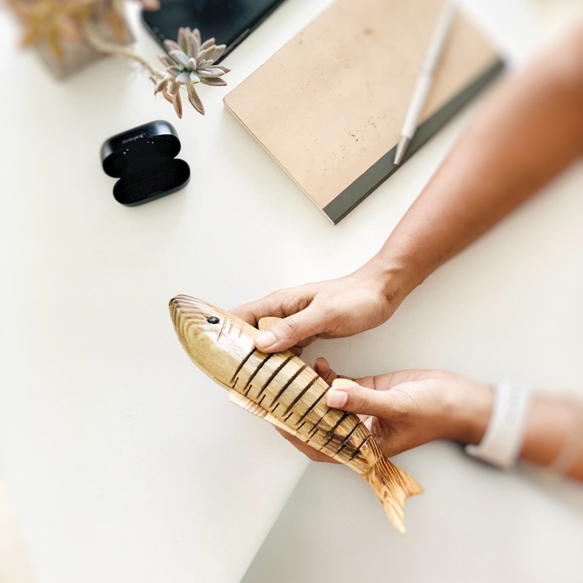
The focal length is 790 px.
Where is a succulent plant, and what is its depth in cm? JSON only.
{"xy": [190, 68], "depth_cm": 57.4}
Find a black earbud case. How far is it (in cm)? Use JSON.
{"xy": [144, 162], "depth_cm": 63.9}
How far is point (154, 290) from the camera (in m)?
0.651
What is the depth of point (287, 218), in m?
0.655
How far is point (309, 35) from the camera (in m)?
0.631
